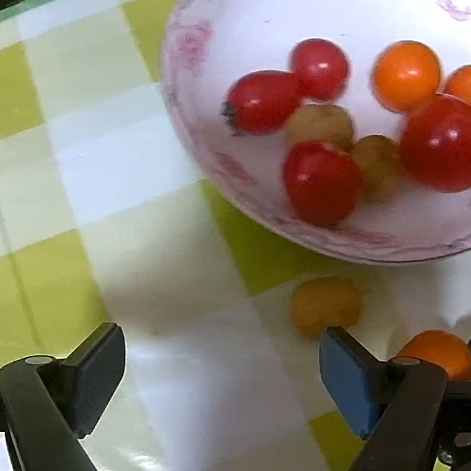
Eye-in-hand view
Imagine looking back at the camera from the far side of the scene. Would the smaller tomato at pixel x=262, y=100 be on your left or right compared to the orange at pixel x=406, y=70?
right

Exchanging the smaller tomato at pixel x=262, y=100 with the orange at pixel x=406, y=70, does the orange at pixel x=406, y=70 travel toward the image's right or left side?
left

